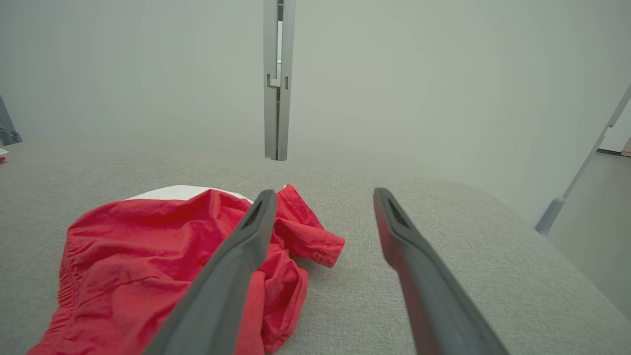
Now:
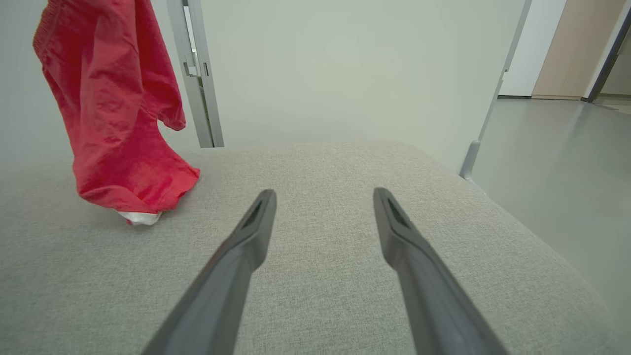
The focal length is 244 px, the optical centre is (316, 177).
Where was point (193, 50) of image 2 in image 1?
[278, 63]
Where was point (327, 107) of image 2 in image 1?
[397, 136]
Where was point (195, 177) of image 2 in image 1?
hidden
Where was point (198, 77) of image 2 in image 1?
[277, 89]
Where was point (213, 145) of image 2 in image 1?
[276, 158]
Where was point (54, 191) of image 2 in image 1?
[137, 182]
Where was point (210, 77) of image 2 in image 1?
[288, 91]
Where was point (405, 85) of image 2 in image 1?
[489, 126]
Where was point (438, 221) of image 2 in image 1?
[537, 306]
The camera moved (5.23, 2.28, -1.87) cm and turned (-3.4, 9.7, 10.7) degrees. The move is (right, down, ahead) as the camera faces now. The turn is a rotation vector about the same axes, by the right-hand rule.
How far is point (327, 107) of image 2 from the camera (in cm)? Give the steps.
Match in image 1: (397, 136)
Lens distortion: small
Corrected for the turn = (397, 136) rotated by (3.4, -9.7, -10.7) degrees = (344, 113)
Shift in x = 344 − 327 = 17 px
Pixels from centre = 344 − 316 = 28 px
Depth = (focal length × move right − pixels from centre × move ahead) ÷ shift = (244 × 5.23 − 28 × (-1.87)) ÷ 17 = (1276.12 − (-52.36)) ÷ 17 = 1328.48 ÷ 17 = 78.1 cm
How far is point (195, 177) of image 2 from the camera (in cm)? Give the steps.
Match in image 1: hidden, so can't triangulate
Depth ≈ 34.9 cm
